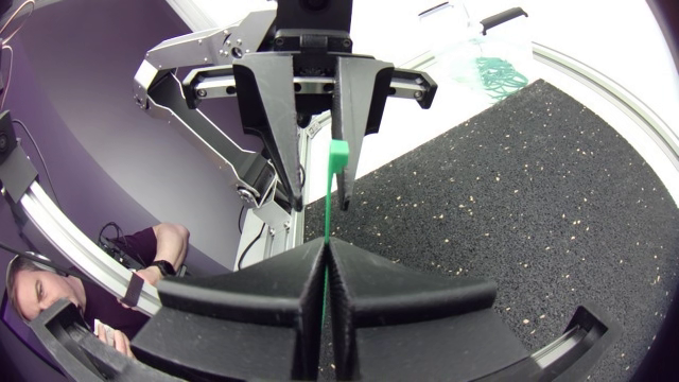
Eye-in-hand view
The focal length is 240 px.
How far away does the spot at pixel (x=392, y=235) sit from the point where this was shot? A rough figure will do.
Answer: Around 0.34 metres
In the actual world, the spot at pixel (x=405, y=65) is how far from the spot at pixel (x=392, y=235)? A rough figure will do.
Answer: Around 0.56 metres
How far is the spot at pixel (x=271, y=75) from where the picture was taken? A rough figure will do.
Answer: Around 0.12 metres
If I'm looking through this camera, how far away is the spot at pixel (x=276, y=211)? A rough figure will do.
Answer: Around 0.45 metres
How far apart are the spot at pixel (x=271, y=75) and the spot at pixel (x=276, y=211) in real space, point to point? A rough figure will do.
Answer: Around 0.37 metres
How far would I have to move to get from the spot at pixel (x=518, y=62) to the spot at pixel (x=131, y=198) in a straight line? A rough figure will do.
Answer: Around 1.65 metres
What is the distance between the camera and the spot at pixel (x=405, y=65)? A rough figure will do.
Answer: Around 0.66 metres
